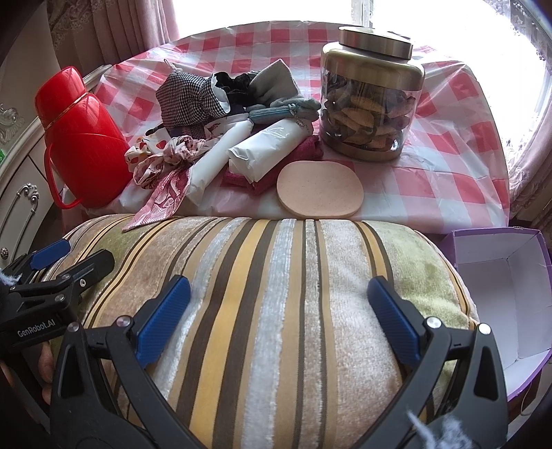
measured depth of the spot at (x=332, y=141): 0.27 m.
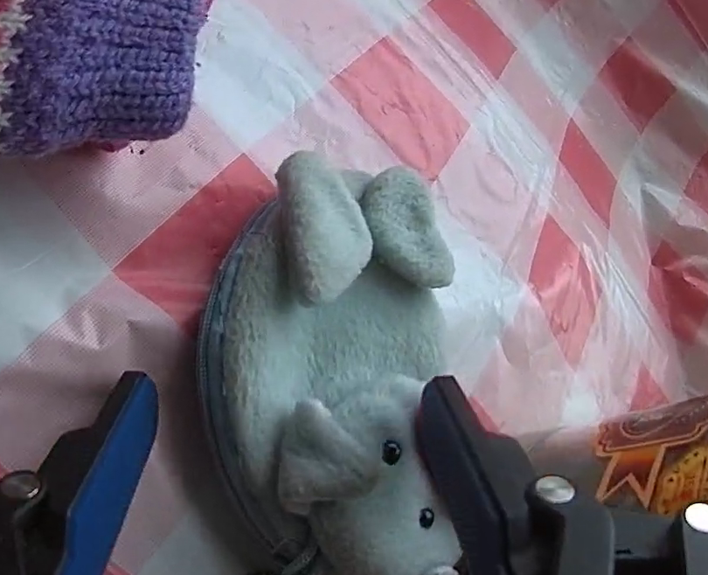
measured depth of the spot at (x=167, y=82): 0.10 m.
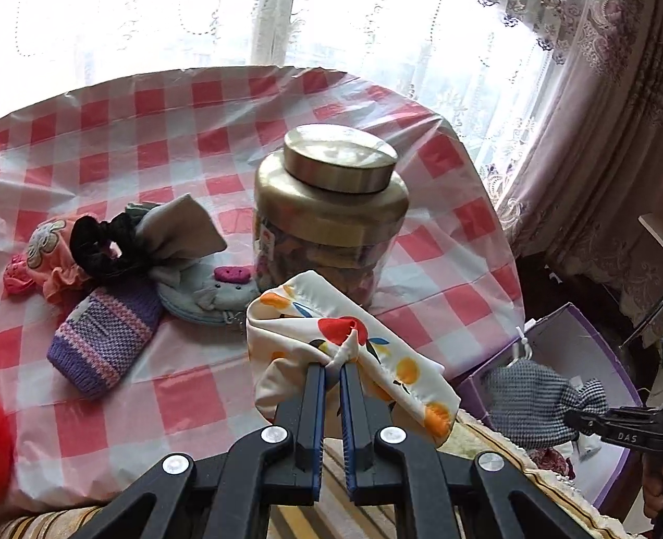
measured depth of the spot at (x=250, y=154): 0.54 m.
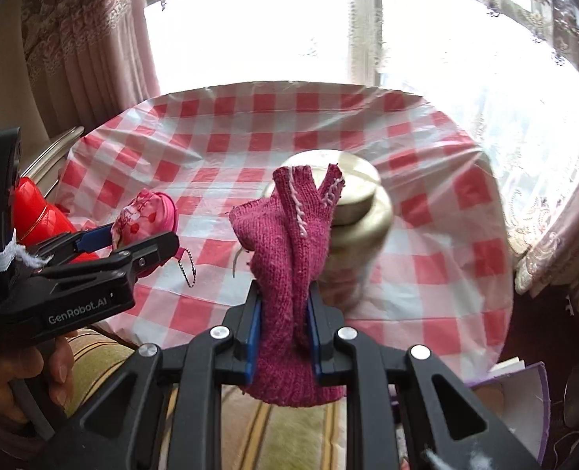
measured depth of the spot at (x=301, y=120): 0.55 m.
